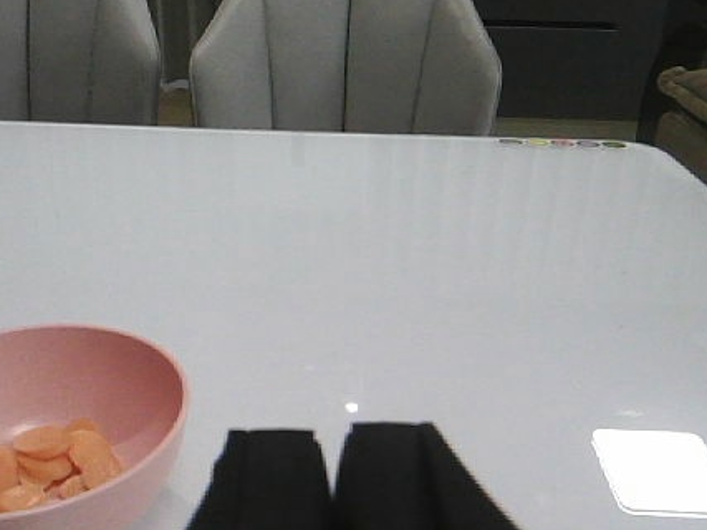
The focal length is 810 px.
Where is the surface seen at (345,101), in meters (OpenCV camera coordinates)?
(-0.014, -0.269, 1.347)

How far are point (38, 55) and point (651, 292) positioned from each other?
3.671 feet

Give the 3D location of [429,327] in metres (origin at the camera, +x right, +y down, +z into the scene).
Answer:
(0.049, 0.040, 0.528)

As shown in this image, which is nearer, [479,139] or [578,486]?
[578,486]

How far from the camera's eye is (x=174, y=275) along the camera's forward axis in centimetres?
57.5

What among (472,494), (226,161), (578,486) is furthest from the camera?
(226,161)

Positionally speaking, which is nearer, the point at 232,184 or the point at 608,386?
the point at 608,386

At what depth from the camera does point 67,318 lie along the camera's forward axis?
51.5cm

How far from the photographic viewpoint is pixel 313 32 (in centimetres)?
131.3

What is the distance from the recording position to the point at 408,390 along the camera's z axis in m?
0.462

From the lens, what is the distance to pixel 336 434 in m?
0.422

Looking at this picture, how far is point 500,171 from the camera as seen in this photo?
0.813m

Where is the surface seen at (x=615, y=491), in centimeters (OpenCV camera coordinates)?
(12.3, 10.7, 39.5)

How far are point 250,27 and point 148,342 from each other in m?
0.986

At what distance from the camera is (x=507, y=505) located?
1.248 feet

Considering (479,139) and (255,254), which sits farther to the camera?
(479,139)

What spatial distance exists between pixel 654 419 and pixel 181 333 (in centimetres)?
27.8

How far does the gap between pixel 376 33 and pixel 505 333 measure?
0.888 m

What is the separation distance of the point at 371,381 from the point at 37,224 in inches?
13.13

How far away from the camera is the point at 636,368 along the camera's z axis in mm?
498

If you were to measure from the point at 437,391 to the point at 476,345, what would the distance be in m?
0.061

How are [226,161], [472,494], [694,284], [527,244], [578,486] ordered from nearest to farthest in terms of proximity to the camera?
[472,494] → [578,486] → [694,284] → [527,244] → [226,161]

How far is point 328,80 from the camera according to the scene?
1.331 meters
